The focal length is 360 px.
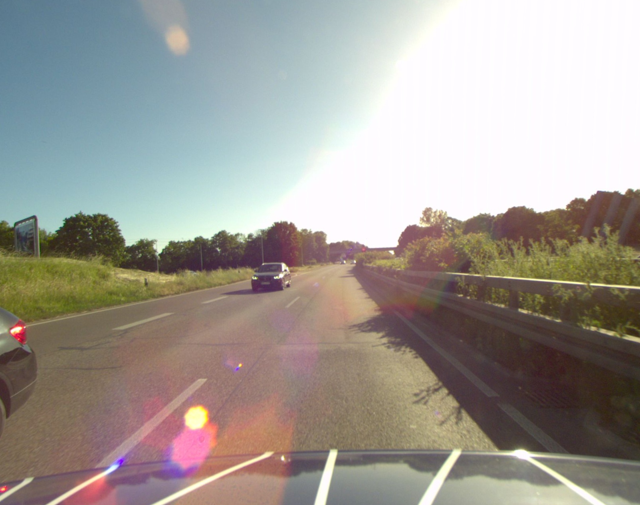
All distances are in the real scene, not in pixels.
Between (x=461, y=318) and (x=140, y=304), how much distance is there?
14.5 meters

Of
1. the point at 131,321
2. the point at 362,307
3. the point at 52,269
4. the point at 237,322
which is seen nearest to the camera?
the point at 237,322

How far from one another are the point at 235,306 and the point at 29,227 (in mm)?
46870

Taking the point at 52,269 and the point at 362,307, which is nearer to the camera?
the point at 362,307

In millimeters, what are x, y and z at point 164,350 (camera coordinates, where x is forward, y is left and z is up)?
(7287, 3076, -1951)

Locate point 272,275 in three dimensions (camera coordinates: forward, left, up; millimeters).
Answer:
(21084, 2672, -1327)

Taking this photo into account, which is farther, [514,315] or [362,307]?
[362,307]

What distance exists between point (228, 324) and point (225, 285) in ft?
62.5

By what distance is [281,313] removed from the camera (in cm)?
1184

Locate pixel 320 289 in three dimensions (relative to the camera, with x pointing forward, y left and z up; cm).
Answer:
(2145, -5, -224)

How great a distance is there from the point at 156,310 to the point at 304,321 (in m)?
6.82

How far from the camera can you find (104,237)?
264 ft

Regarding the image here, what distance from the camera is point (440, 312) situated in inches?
339

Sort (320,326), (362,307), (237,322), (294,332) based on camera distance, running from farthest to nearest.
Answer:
(362,307) > (237,322) > (320,326) > (294,332)

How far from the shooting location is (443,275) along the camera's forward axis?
347 inches

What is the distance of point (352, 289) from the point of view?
68.4 feet

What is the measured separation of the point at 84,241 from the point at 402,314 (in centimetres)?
7621

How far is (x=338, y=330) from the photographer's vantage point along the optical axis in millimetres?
8698

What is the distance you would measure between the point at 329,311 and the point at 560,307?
8.95m

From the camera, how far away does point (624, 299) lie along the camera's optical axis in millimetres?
4581

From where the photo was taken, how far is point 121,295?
55.6 ft

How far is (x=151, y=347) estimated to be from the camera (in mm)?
7574
